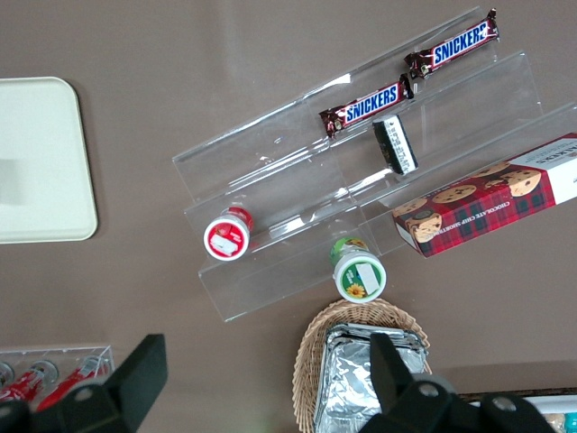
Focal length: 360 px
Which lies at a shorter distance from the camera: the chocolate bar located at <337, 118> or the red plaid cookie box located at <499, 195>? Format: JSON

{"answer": "red plaid cookie box"}

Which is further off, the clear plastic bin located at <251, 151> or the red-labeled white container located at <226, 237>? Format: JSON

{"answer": "clear plastic bin"}

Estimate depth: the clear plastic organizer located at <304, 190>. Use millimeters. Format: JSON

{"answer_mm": 569}

